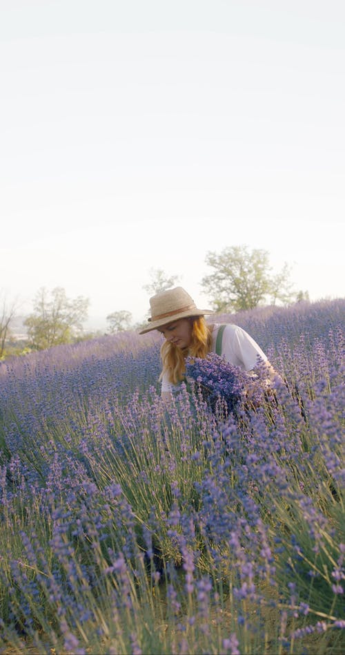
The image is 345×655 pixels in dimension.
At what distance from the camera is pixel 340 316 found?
6652mm

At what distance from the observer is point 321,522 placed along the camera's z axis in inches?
62.0

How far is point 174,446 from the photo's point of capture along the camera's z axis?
311 centimetres

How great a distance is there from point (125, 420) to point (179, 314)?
2.32ft

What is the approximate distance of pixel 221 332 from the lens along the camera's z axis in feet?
11.9

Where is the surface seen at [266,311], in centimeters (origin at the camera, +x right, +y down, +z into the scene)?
(157, -26, 947)

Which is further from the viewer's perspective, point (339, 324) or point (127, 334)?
point (127, 334)

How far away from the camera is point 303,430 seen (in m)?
2.55

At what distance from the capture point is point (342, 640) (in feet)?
5.75

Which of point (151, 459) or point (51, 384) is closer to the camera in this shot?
point (151, 459)

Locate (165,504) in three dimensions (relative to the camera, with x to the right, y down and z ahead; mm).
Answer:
(-35, 862, 2781)

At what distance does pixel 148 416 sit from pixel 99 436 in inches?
13.0

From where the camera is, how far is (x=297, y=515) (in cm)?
192

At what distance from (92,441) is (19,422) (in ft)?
6.04

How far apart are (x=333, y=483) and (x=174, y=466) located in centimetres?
74

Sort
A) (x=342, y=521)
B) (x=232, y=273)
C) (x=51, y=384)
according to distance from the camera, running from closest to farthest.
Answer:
(x=342, y=521)
(x=51, y=384)
(x=232, y=273)

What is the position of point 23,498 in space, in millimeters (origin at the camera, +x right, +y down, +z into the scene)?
(-862, 986, 3283)

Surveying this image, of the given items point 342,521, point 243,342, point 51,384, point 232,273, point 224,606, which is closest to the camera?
point 342,521

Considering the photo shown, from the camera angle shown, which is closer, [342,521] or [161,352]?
[342,521]

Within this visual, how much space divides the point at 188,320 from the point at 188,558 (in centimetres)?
231

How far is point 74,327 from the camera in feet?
86.1

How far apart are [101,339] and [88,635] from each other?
9261 mm

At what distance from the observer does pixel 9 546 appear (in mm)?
2574
